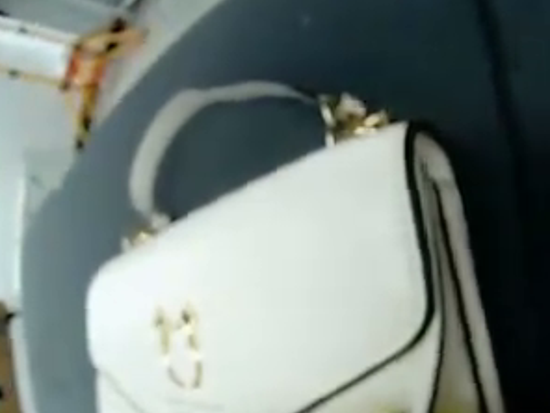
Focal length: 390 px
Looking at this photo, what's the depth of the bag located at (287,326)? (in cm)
12.6 cm

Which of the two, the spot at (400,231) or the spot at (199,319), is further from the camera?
The spot at (199,319)

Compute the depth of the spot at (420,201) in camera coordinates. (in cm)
10.1 cm

